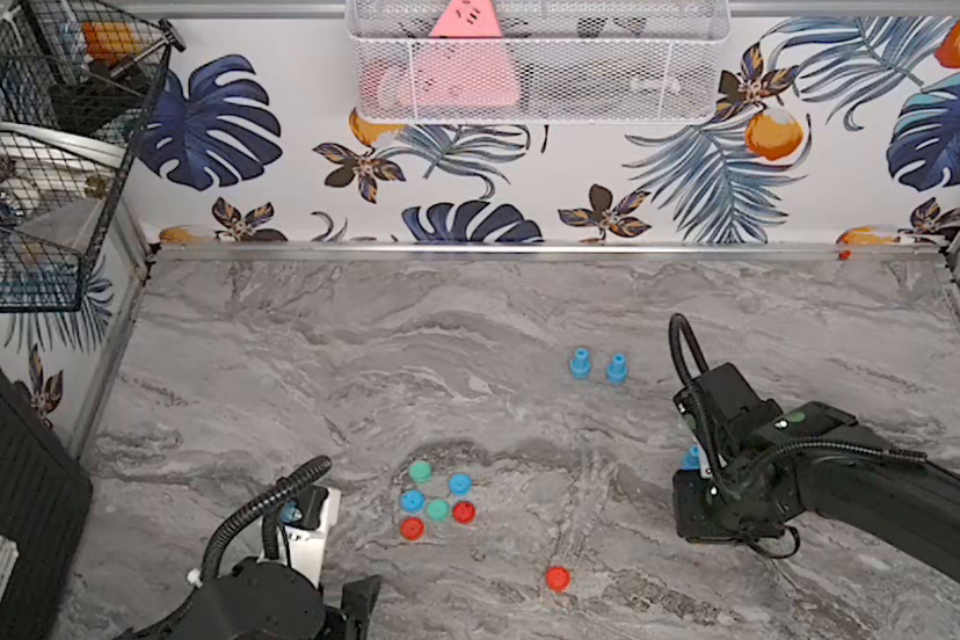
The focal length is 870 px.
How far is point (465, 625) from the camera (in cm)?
90.1
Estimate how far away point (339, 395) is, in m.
1.084
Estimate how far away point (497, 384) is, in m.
1.096
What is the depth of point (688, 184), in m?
1.197
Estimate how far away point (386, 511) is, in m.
0.983
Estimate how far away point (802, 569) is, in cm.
94.0
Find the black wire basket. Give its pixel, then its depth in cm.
(2, 189), 84.7 cm
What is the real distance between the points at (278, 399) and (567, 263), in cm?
44.2
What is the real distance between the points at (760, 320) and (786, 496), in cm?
55.8
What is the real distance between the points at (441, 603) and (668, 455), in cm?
32.2
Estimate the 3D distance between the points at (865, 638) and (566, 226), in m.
0.668
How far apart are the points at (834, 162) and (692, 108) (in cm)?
32.8
